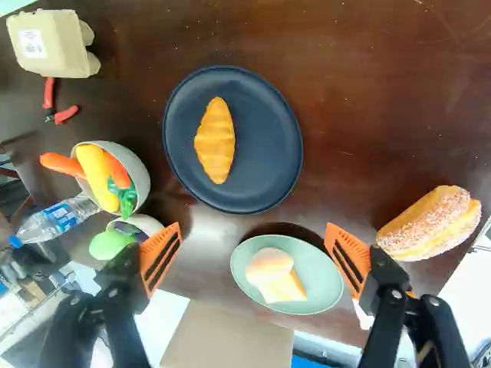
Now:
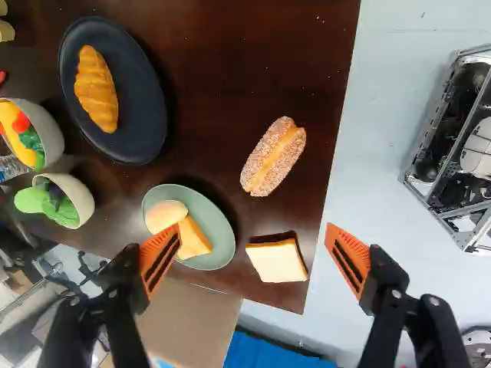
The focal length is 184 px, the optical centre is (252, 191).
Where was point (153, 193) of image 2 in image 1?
[252, 241]
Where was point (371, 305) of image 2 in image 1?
on the gripper
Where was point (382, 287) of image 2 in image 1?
on the gripper
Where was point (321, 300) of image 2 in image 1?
hidden
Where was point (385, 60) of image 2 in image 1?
hidden
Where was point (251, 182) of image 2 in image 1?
[406, 250]
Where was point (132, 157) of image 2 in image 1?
[237, 207]
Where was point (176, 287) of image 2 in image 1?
[225, 314]
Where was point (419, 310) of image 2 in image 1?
on the gripper
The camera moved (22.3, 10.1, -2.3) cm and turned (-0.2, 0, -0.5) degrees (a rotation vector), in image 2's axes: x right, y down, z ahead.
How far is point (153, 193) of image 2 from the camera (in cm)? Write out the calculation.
Match in image 1: (252, 241)
Lens distortion: small
With the camera's turn undone = (252, 241) rotated by (0.2, 0, 0.5) degrees = (252, 240)
Disparity in x = 252 - 153 = 99 px
Pixels from centre = 252 - 252 = 0 px
Depth = (focal length × move right - pixels from centre × move ahead) / disparity = (184 × 22.3 - 0 × (-2.3)) / 99 = (4103.2 - 0) / 99 = 4103.2 / 99 = 41.4 cm
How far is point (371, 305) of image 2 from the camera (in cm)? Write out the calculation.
Match in image 1: it moves with the camera, so can't triangulate
Depth by eye ≈ 11.3 cm
